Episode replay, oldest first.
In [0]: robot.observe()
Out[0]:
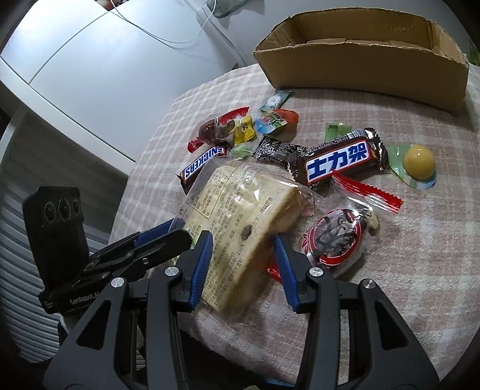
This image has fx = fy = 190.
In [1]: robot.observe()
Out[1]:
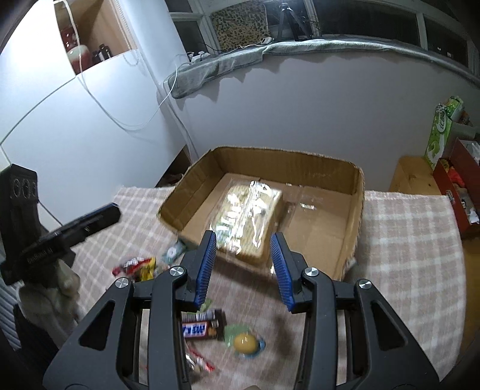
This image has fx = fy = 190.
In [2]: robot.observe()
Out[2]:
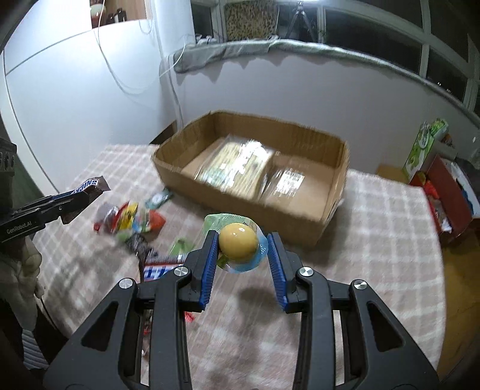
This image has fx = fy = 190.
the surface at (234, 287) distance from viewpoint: 17.9 centimeters
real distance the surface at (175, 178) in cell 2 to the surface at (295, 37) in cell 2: 116.5 centimeters
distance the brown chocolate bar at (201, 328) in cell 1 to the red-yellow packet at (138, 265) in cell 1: 14.3 centimeters
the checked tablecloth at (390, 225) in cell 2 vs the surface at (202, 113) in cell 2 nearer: the checked tablecloth at (390, 225) in cell 2
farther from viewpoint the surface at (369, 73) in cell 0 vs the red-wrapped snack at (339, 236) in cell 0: the surface at (369, 73) in cell 0
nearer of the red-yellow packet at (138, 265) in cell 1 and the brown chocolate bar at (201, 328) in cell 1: the brown chocolate bar
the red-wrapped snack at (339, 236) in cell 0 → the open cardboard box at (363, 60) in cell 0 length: 15.8 centimeters
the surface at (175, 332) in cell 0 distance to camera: 4.4 centimeters
